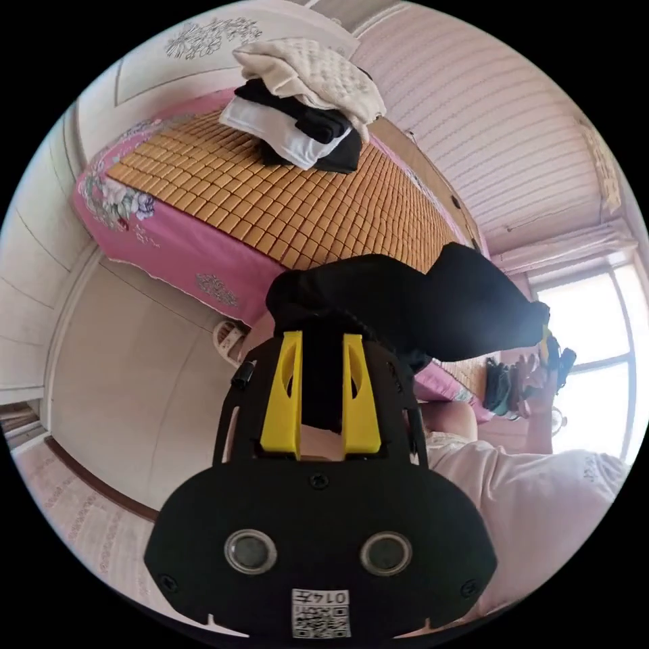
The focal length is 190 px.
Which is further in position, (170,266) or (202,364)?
(202,364)

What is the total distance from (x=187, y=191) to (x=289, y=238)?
0.22 m

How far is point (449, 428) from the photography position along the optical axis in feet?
1.69

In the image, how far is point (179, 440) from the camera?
52.9 centimetres

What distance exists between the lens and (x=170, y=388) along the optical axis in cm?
54.9

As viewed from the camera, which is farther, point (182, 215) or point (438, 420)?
point (438, 420)

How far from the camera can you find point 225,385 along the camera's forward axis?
66.2 cm

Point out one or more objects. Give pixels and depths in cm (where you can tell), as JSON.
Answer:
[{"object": "bed", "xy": [297, 209], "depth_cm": 33.3}, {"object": "black pants", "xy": [420, 303]}]

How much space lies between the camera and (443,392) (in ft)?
1.91

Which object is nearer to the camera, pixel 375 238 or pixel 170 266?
pixel 170 266

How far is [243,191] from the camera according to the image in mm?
277

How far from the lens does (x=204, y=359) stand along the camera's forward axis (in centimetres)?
63.4

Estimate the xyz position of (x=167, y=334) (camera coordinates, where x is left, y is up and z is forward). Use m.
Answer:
(0.599, -0.010, 0.568)

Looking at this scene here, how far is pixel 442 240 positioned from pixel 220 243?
2.951 feet

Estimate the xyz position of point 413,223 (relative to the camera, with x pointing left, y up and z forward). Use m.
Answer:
(-0.320, 0.395, 0.588)

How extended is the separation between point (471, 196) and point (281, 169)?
7.286 ft

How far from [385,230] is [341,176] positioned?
20.5cm

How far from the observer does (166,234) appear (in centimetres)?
23.1
